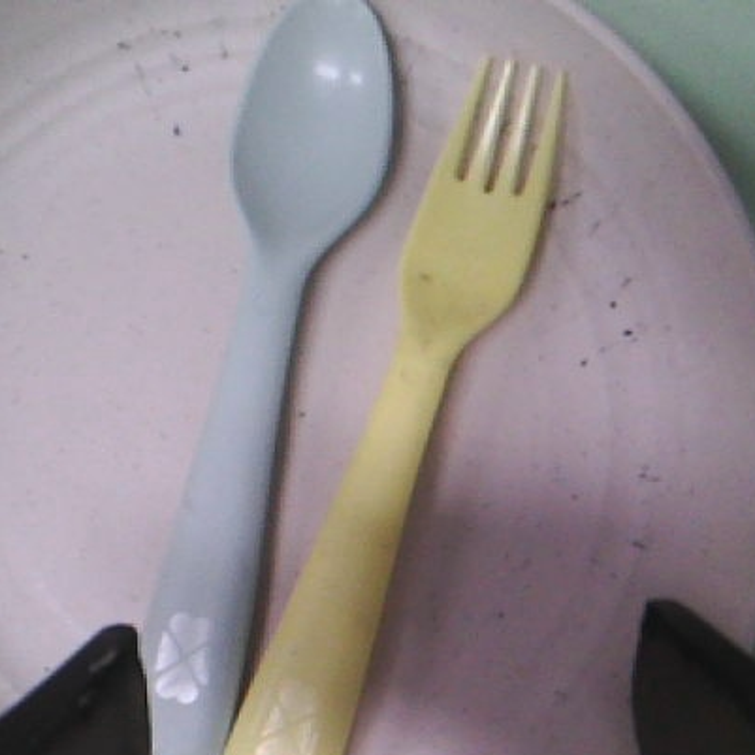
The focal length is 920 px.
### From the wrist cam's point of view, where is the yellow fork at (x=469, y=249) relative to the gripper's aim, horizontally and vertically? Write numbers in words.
Right by one centimetre, up by four centimetres

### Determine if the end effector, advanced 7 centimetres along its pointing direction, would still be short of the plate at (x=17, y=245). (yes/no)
Yes

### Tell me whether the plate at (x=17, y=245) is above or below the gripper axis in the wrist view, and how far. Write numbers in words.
Up by four centimetres

